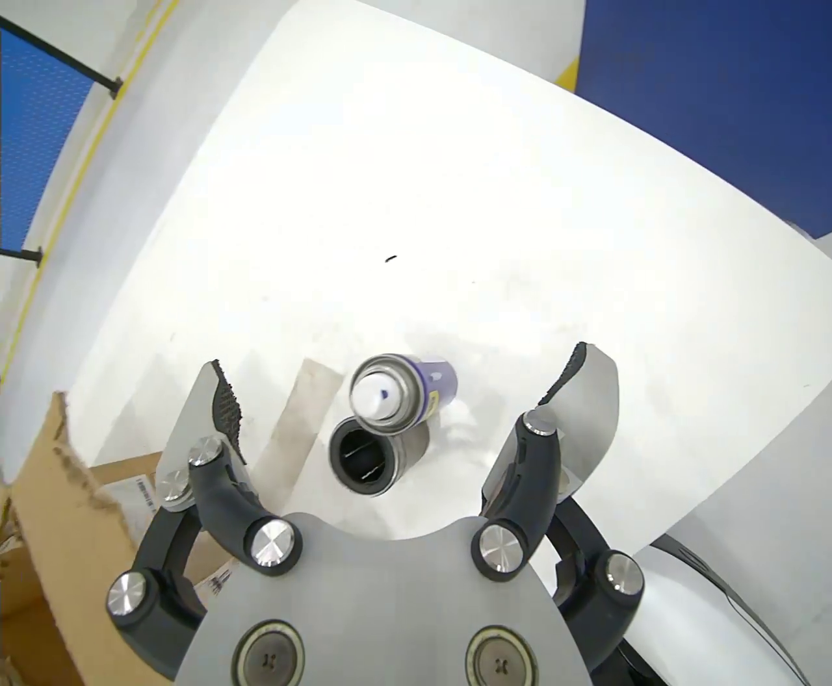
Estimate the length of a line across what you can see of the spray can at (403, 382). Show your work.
Real size ≈ 4.0 cm
Edge pixels: (403, 355), (403, 431)
Size in the image = 431 - 355 = 76 px
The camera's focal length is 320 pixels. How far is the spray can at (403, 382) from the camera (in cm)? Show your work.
Distance from the camera = focal length · real size / size in the image = 320 · 4.0 / 76 = 16.8 cm
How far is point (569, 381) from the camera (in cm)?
9.1
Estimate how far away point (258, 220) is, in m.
0.329
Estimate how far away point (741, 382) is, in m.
0.176
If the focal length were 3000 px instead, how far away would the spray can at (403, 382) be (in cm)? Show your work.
Distance from the camera = focal length · real size / size in the image = 3000 · 4.0 / 76 = 157.9 cm
